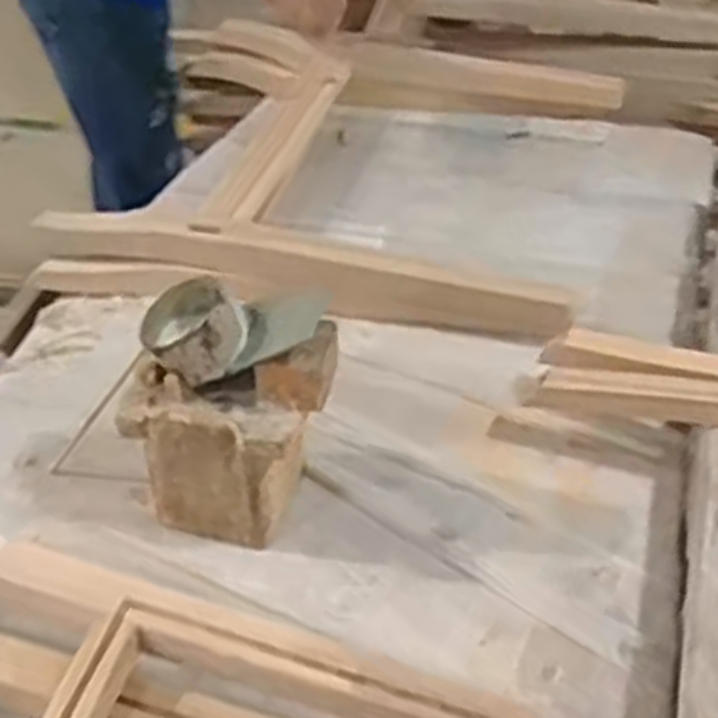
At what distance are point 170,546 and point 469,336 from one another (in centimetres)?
39.6

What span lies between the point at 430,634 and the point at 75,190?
214.2 centimetres

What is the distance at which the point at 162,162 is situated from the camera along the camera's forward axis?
1.723 m

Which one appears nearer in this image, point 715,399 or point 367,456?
point 715,399

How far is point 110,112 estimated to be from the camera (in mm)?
1660

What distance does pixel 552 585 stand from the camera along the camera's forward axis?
90.0cm

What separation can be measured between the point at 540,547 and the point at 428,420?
18.0 cm

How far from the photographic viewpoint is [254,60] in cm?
155.3

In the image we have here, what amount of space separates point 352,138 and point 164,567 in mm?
774

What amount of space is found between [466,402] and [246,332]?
0.274 meters

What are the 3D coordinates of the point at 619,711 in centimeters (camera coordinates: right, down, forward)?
(19.1, 25.8, 81.5)

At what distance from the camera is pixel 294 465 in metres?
1.017

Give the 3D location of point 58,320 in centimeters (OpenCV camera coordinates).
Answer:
(-33.1, -4.3, 117.4)

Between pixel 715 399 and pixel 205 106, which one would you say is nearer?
pixel 715 399

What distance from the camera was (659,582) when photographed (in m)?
0.912

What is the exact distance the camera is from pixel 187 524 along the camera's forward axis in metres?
0.950

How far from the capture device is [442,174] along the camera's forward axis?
1.404 meters

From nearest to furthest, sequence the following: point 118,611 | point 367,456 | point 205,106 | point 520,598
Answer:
1. point 118,611
2. point 520,598
3. point 367,456
4. point 205,106

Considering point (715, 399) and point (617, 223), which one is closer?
point (715, 399)

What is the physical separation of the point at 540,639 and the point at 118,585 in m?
0.328

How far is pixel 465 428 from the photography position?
1.042m

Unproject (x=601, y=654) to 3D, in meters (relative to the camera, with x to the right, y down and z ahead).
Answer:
(0.185, 0.226, 0.849)

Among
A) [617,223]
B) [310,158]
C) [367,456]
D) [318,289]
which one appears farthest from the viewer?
[310,158]
